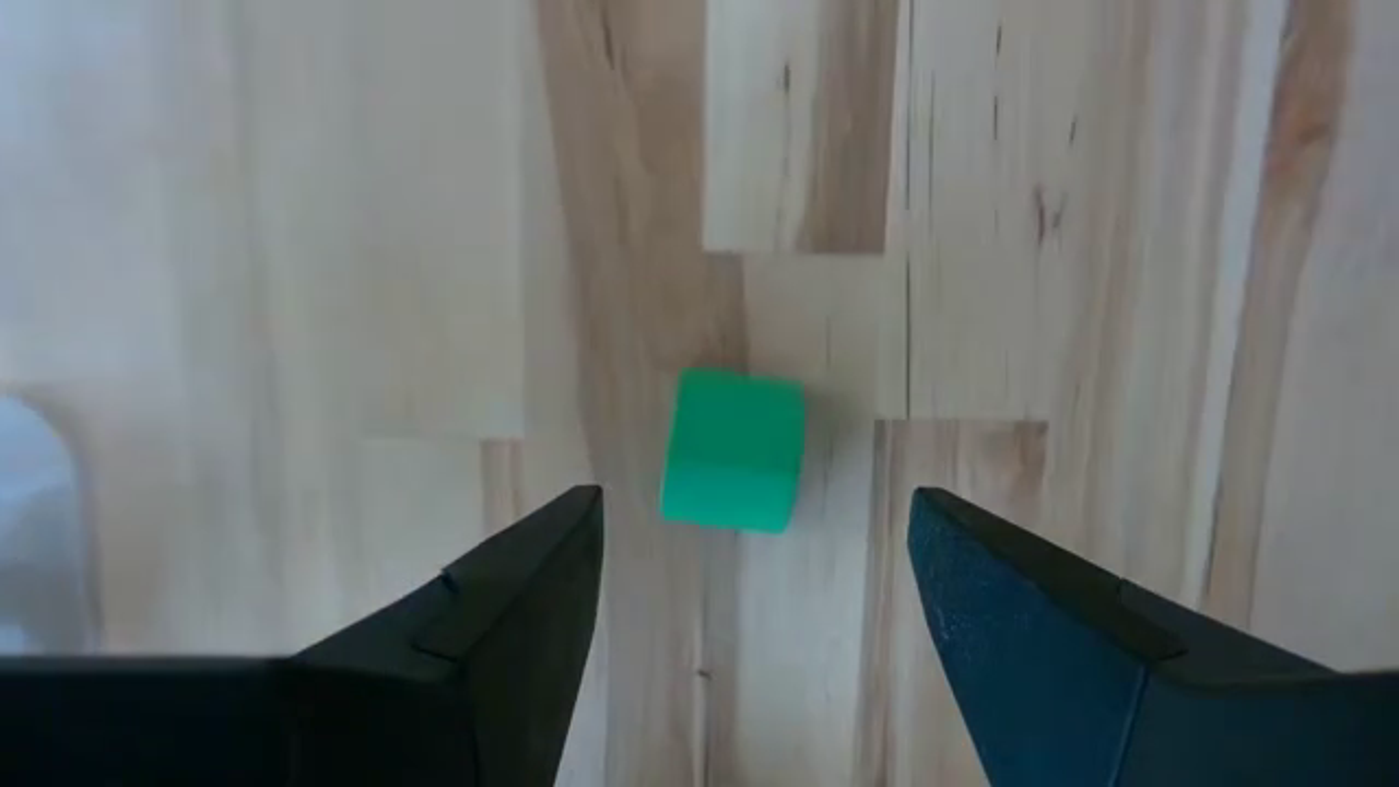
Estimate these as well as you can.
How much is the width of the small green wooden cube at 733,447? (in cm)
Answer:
Width-wise, the small green wooden cube at 733,447 comes in at 3.2 cm.
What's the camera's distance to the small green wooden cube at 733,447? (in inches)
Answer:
The distance from the camera to the small green wooden cube at 733,447 is 6.5 in.
